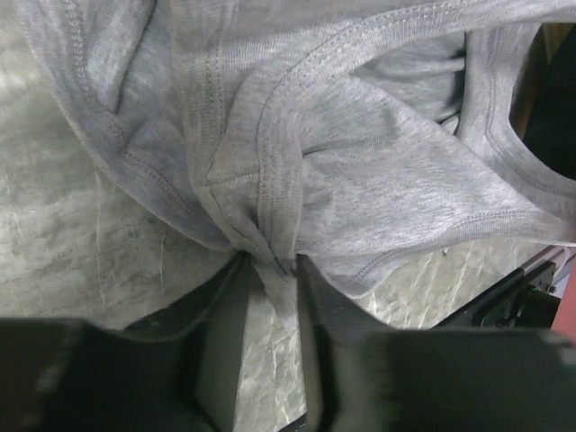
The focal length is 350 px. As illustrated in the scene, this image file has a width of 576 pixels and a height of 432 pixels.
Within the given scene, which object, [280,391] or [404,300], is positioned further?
[404,300]

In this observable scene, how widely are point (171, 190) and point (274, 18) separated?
0.217 feet

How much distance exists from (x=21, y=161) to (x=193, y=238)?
0.06 m

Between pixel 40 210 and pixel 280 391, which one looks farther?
pixel 280 391

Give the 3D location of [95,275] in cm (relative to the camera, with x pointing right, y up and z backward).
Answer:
(-7.2, -2.2, -13.3)

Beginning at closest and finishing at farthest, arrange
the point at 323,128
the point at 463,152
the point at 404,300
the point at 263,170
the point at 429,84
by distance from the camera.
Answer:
the point at 263,170 < the point at 323,128 < the point at 463,152 < the point at 429,84 < the point at 404,300

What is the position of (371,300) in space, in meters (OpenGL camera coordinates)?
(0.059, -0.057, -0.245)

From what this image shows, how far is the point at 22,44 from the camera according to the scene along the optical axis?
10.4 cm

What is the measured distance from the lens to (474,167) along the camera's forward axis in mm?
162

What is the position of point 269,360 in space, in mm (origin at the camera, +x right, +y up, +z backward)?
(-10, -81, -200)

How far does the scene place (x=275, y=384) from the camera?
0.21 m

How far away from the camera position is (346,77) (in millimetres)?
129

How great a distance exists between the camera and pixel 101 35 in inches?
4.07

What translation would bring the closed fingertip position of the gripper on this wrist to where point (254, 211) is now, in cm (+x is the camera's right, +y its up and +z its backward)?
(-0.5, 2.0, 2.6)

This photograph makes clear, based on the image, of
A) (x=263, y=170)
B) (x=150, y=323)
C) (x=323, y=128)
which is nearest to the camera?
(x=150, y=323)

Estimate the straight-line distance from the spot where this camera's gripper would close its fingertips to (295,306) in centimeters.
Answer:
3.7

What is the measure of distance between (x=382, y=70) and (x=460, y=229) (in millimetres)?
86

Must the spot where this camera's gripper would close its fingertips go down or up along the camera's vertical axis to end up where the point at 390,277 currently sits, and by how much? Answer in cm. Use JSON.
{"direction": "down", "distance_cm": 2.5}

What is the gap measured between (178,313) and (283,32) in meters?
0.09

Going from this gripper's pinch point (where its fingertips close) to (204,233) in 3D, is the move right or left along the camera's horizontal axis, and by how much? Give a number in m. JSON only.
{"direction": "left", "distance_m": 0.026}

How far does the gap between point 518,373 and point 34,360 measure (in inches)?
1.74

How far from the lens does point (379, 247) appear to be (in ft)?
0.53

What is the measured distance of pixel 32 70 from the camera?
4.20 inches

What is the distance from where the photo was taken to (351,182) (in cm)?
15.3

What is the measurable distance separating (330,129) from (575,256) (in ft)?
1.98

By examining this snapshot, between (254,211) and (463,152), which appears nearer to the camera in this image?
(254,211)

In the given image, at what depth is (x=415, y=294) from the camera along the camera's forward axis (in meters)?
0.28
